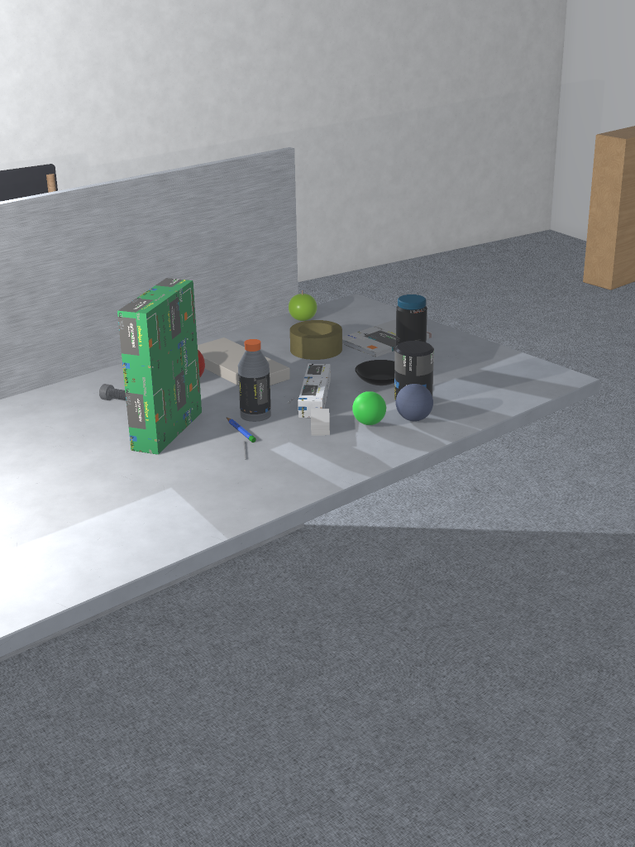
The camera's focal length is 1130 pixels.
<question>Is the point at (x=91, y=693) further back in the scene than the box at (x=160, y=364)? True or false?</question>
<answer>true</answer>
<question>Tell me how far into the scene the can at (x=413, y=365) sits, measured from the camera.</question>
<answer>6.9 feet</answer>
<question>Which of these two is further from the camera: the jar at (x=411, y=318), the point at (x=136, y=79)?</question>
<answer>the point at (x=136, y=79)</answer>
